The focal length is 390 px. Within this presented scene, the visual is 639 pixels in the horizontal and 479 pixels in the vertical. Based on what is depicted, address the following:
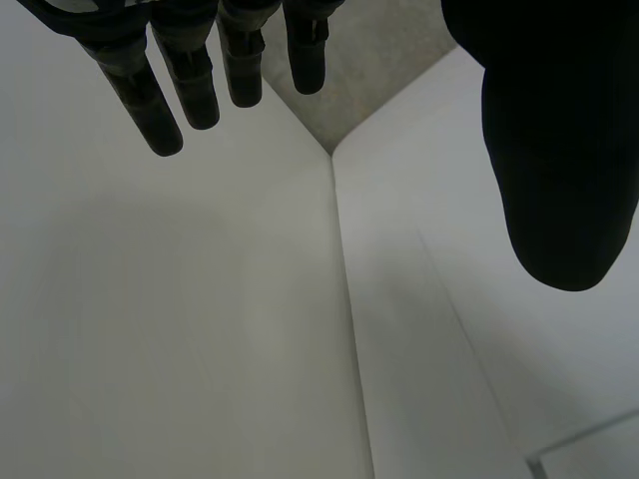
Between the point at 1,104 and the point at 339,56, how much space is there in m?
0.477

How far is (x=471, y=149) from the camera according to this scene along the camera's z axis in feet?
1.105

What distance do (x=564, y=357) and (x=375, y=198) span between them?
0.254m

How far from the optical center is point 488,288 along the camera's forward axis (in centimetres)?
22.1

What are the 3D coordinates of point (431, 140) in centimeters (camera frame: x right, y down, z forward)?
(11.5, -10.6, 40.4)

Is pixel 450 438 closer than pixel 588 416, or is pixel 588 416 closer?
pixel 588 416

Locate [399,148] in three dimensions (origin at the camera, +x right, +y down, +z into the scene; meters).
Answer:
(0.091, -0.109, 0.449)

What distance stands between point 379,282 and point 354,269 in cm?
4.1

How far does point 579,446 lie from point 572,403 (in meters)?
0.016

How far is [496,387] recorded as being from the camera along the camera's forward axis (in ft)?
0.596

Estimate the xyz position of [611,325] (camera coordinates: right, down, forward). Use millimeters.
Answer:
(123, 35, 165)

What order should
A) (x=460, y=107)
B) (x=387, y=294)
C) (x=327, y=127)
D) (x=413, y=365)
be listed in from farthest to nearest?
(x=327, y=127) > (x=460, y=107) > (x=387, y=294) > (x=413, y=365)

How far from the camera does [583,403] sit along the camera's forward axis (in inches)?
6.06

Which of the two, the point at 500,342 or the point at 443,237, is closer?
the point at 500,342

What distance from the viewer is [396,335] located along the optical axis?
0.816 ft

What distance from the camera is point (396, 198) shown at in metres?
0.366

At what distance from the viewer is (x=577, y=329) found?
17.3 centimetres

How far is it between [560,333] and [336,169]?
1.353 feet

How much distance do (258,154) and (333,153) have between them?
25.4cm

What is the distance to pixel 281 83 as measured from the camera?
23.28 inches

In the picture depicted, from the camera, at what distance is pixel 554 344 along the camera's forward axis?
17.5 cm

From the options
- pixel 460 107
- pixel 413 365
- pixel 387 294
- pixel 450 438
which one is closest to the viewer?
pixel 450 438
